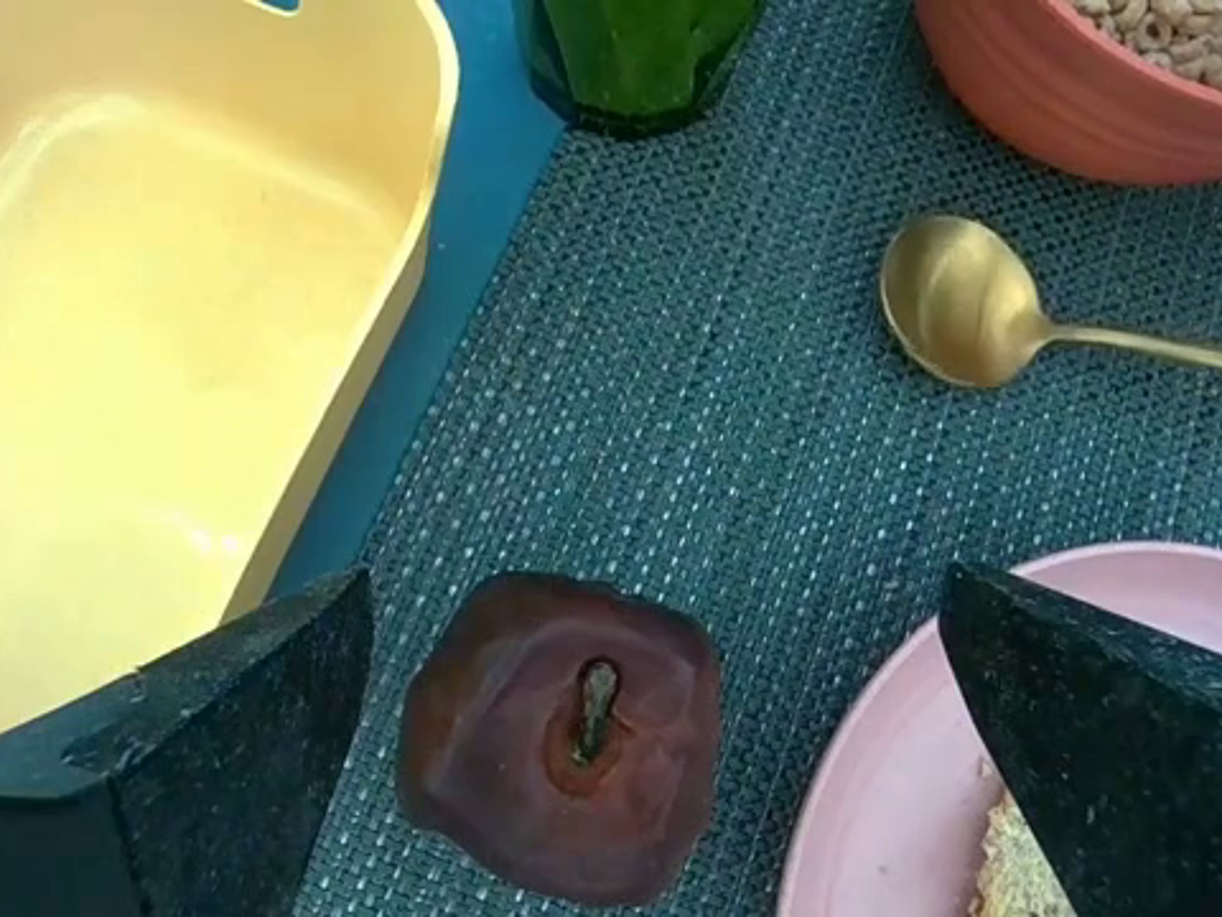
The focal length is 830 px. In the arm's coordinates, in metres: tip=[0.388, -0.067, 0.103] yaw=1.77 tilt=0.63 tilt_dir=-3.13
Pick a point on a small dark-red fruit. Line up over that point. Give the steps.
Small dark-red fruit: pixel (566, 734)
Where the gripper would land: (626, 629)
Gap right in the picture ≈ -0.011 m
Gap up in the picture ≈ -0.017 m
Picture right, in the arm's axes = (cos(yaw), sin(yaw)) = (cos(1.77), sin(1.77)) = (-0.198, 0.980)
Picture up, in the arm's axes = (-sin(yaw), cos(yaw)) = (-0.980, -0.198)
Move = gap right × picture right + gap up × picture up = -0.011 × (-0.198, 0.980) + (-0.017) × (-0.980, -0.198) = (0.019, -0.007) m
New position = tip + move = (0.388, -0.067) + (0.019, -0.007) = (0.407, -0.074) m
Length of the move = √(0.019² + (-0.007)²) = 0.02025 m
Lined up already (within 0.02 m)? 0.02025 ≥ 0.02, so no
